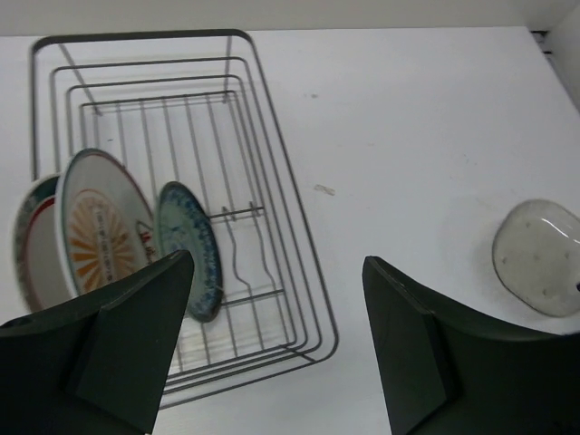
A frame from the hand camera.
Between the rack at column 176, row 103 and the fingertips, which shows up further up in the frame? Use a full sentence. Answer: In the frame, the rack at column 176, row 103 appears further up.
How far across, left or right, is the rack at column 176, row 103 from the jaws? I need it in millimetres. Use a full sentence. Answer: Centering the tool tip on the rack at column 176, row 103 calls for a sideways translation of 164 millimetres left.
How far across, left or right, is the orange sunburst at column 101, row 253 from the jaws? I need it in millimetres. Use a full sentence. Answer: Centering the tool tip on the orange sunburst at column 101, row 253 calls for a sideways translation of 162 millimetres left.
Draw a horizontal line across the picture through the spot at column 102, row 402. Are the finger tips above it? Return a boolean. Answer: True.
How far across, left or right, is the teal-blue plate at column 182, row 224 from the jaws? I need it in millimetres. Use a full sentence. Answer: Centering the tool tip on the teal-blue plate at column 182, row 224 calls for a sideways translation of 113 millimetres left.
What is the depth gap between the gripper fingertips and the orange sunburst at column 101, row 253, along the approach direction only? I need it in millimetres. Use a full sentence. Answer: For the fingertips to be even with the orange sunburst at column 101, row 253, the arm must advance 94 millimetres.
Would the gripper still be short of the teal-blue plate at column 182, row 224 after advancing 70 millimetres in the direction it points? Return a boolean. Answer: True
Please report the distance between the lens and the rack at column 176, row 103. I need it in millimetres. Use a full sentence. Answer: Along the camera's viewing axis, the rack at column 176, row 103 is 520 millimetres out.
